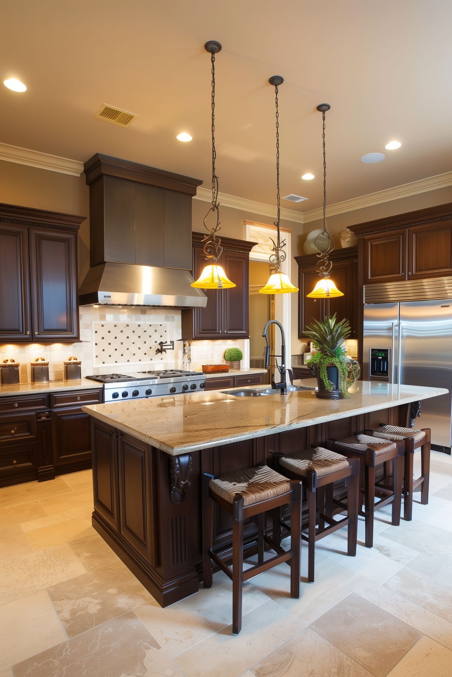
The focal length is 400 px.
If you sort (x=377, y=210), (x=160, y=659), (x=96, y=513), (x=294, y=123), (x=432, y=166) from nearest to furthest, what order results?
(x=160, y=659) → (x=96, y=513) → (x=294, y=123) → (x=432, y=166) → (x=377, y=210)

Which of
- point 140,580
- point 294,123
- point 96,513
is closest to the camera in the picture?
point 140,580

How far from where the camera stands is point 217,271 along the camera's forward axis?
2.79 m

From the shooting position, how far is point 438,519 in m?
2.95

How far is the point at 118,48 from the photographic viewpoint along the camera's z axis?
264 cm

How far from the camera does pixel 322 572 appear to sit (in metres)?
2.30

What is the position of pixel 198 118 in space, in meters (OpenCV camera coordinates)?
(-0.25, -1.97, 3.54)

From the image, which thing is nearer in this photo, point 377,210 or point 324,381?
point 324,381

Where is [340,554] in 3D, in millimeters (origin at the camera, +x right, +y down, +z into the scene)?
(718, 1362, 2492)

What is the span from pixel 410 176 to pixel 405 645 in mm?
4887

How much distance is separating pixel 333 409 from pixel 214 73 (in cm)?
257

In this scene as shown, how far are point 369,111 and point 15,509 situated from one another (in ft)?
14.7

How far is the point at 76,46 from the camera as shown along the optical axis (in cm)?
261

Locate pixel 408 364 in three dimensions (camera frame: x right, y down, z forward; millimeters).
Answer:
(2219, 315, 4805)

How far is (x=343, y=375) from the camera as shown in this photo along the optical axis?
2.93m

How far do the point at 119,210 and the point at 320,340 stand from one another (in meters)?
2.74

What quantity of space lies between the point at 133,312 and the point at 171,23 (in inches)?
123

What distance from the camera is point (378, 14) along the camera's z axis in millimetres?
2383

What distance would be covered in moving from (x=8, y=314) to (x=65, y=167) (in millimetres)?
1770

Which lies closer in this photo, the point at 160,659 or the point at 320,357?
the point at 160,659

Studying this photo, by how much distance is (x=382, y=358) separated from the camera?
16.6 feet

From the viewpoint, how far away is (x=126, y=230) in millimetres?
4402

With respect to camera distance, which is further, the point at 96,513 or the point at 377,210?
the point at 377,210
